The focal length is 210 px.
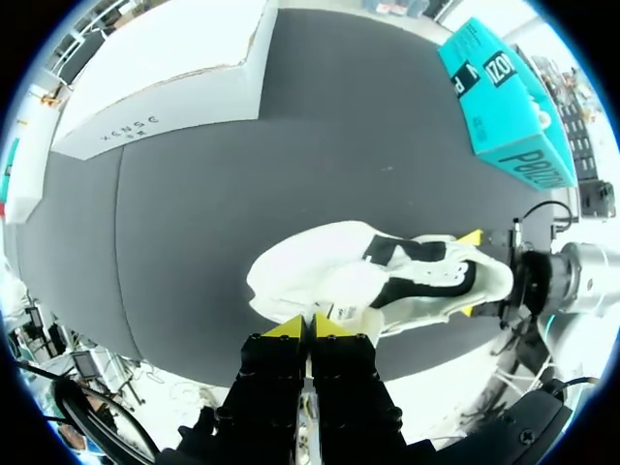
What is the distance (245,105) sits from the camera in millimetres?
184

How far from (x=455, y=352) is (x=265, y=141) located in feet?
1.574

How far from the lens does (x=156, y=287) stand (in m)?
0.216

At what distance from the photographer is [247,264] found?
228mm

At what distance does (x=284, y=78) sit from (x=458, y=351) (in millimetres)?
555

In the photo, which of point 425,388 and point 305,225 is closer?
point 305,225

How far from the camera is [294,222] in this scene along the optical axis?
23.1 cm

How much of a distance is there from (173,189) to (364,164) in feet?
0.798

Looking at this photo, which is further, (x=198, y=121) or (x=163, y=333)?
(x=163, y=333)

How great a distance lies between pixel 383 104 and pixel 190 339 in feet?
1.419

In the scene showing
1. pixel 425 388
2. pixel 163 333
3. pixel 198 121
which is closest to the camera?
pixel 198 121

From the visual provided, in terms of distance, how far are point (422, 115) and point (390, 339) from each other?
1.129ft

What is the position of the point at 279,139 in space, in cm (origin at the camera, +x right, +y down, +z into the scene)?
(-3.8, -11.8, 22.3)

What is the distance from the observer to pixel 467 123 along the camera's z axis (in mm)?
249

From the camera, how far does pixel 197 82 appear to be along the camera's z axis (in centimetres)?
12.6

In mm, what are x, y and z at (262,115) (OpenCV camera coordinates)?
(-62, -154, 218)

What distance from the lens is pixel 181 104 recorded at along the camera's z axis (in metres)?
0.153

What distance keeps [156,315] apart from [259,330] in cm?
15.9

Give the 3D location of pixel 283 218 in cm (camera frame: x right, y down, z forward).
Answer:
(-3.2, -2.3, 22.9)

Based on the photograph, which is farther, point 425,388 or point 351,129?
point 425,388

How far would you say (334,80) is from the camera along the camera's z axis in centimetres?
22.5

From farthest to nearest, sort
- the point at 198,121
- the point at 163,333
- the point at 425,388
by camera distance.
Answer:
1. the point at 425,388
2. the point at 163,333
3. the point at 198,121

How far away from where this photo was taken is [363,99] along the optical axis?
0.758 ft
